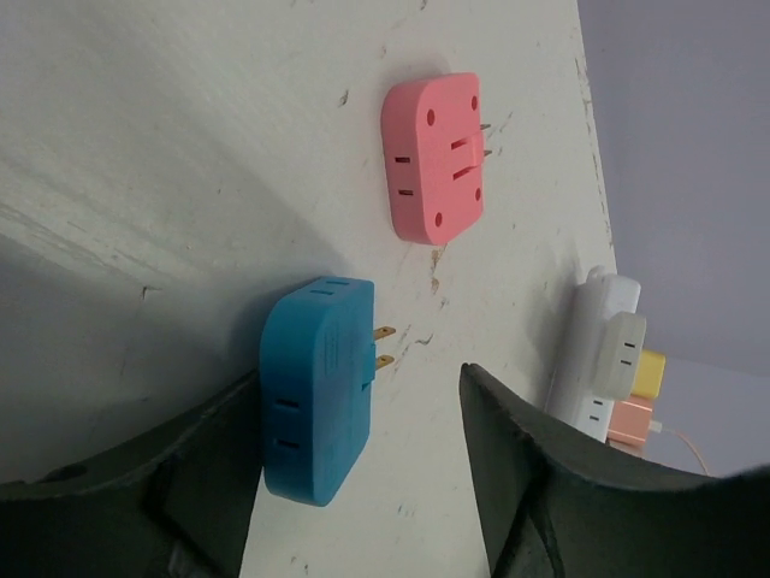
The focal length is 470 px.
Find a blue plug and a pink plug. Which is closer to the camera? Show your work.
Blue plug: pixel (319, 360), depth ≈ 12.5 cm
Pink plug: pixel (434, 151), depth ≈ 18.0 cm
Compare the depths: 12.5 < 18.0
Answer: blue plug
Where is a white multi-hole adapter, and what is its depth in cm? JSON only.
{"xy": [594, 376], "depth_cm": 34.4}
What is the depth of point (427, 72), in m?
0.194
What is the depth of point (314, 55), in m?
0.144
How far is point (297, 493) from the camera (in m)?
0.134
